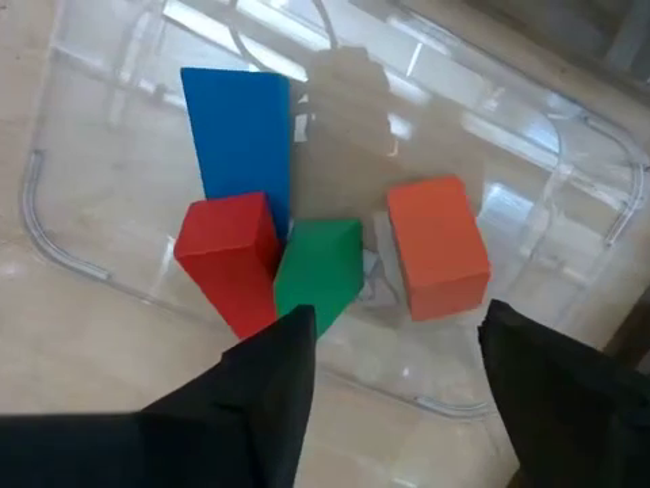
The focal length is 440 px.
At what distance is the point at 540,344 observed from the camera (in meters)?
0.079

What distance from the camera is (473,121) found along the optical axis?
168 millimetres

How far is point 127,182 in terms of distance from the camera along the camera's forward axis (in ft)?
0.587

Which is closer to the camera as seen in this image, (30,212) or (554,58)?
(554,58)

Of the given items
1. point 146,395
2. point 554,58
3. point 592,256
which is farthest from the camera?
point 146,395

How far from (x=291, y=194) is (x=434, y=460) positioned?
153mm

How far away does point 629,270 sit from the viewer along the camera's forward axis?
0.185 m

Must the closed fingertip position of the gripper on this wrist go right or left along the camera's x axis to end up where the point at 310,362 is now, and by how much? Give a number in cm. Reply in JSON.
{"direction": "left", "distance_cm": 2.2}

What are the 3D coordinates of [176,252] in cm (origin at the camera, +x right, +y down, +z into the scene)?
(-4.8, 0.3, 14.6)

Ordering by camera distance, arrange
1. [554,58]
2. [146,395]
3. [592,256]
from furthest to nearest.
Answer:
[146,395] > [592,256] > [554,58]

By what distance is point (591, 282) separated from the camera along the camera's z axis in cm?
18.7

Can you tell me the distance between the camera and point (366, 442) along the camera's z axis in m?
0.216

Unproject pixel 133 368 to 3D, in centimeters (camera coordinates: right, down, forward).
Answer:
(-8.7, 5.7, 20.6)

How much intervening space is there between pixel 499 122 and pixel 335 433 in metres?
0.161

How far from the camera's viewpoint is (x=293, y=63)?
0.538 feet

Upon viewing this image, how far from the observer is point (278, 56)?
0.163 metres

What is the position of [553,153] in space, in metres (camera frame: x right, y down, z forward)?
(0.093, -0.037, 0.171)

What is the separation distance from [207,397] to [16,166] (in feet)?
0.539

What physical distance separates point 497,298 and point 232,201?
0.397 ft

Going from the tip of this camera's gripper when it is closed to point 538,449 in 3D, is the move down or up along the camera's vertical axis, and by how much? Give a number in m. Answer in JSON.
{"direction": "down", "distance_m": 0.018}

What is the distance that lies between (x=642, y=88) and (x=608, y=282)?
83 mm

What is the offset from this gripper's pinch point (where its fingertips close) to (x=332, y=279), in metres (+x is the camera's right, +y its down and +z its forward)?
(-0.016, -0.007, 0.037)

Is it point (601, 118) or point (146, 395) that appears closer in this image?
point (601, 118)

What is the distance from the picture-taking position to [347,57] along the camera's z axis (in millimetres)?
163

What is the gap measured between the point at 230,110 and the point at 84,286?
0.348ft

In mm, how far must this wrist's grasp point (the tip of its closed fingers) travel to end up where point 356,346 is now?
96

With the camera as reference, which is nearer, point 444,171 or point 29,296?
point 444,171
